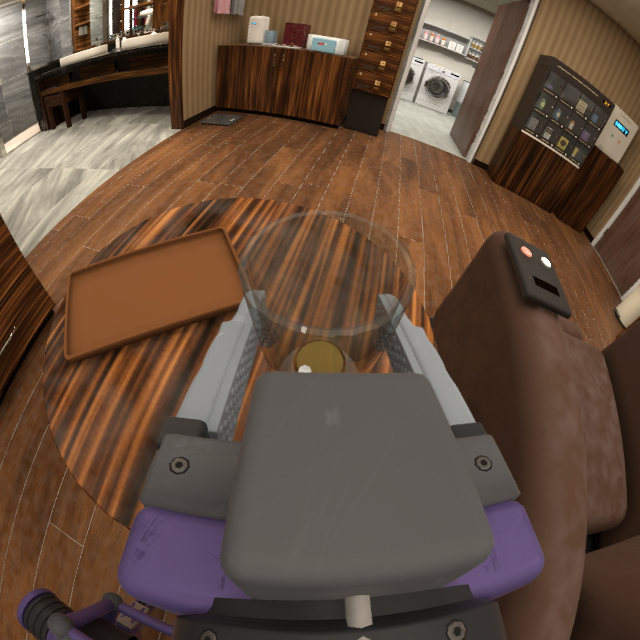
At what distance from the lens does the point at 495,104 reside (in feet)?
6.447

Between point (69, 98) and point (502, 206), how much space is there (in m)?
4.577

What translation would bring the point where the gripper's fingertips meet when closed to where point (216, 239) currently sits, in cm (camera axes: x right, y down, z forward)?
(-12.2, -8.6, 15.7)

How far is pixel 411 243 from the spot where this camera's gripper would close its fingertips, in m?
1.400

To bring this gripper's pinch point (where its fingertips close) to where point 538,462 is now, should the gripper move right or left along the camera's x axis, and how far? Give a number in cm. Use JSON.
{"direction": "right", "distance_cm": 24.4}

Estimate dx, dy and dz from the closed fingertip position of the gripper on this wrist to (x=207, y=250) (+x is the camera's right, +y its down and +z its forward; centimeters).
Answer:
(-12.7, -7.0, 14.4)

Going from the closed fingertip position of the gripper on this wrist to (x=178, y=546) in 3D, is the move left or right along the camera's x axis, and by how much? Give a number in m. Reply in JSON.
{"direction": "left", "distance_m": 0.025}

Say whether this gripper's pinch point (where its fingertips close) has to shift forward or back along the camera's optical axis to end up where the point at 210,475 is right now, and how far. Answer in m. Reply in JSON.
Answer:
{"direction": "back", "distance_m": 0.116}

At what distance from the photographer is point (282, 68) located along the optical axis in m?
1.855

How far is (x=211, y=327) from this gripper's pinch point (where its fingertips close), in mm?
139

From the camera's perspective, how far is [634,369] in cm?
49.8

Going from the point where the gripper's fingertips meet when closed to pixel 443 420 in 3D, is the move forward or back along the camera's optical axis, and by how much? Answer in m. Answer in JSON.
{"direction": "back", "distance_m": 0.128}

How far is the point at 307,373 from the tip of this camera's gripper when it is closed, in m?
0.119

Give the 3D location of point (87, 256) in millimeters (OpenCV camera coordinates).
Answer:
(-1061, -290, 1048)

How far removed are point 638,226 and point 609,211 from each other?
0.508 m

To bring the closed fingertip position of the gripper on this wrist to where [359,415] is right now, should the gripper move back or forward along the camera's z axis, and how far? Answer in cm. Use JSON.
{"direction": "back", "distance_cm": 12.7}

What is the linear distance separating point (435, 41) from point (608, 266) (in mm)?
4623

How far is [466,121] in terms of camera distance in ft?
8.395

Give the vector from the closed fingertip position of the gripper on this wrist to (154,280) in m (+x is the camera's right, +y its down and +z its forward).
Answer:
(-0.174, -0.033, 0.109)

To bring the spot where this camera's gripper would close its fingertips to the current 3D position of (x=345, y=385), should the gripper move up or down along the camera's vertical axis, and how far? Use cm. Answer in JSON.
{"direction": "down", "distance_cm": 1.9}
